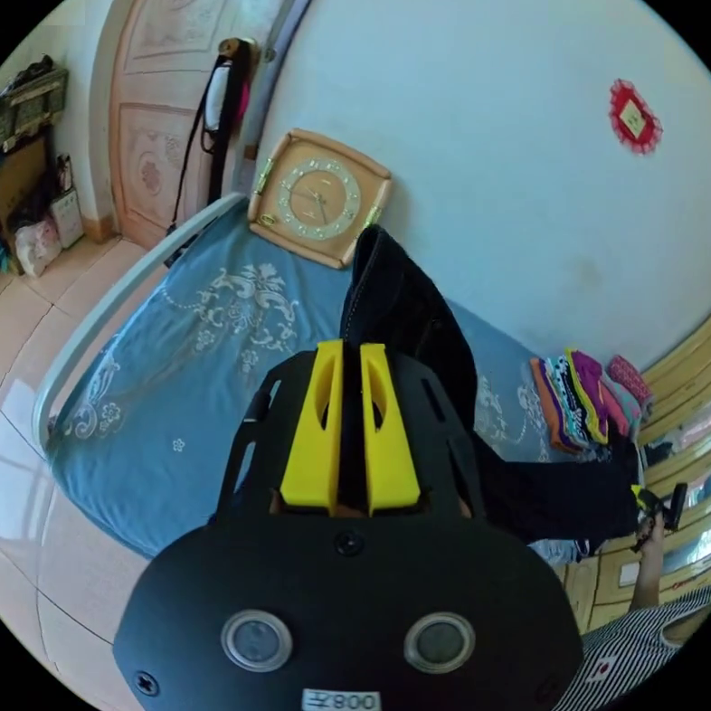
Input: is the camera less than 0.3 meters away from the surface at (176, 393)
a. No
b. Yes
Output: a.
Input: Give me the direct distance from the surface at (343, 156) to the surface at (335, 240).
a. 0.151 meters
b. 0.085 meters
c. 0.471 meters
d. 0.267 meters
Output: d.
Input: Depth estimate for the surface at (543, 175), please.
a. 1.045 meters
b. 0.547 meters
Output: b.
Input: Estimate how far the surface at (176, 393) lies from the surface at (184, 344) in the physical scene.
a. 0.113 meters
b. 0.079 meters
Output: a.
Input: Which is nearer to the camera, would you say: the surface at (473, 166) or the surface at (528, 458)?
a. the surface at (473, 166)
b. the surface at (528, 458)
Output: a.
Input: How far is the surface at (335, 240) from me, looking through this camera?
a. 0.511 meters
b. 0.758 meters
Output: b.
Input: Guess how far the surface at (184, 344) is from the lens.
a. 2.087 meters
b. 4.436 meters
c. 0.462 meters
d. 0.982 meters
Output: c.
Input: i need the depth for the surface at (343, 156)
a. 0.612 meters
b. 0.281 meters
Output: a.
